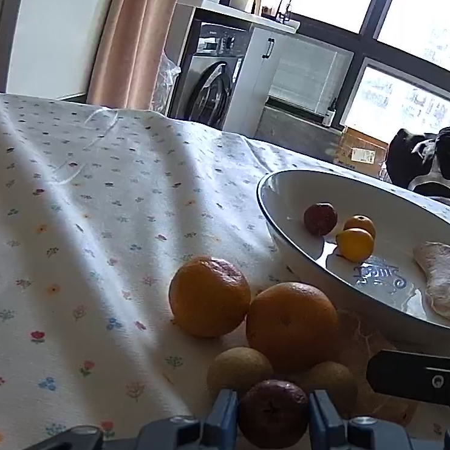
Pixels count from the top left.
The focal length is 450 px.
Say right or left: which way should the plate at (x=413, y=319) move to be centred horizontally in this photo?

left

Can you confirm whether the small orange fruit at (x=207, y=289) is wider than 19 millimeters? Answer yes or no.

yes

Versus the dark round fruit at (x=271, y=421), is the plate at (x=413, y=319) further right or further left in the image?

right

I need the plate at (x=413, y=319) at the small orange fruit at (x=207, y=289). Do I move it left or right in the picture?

left

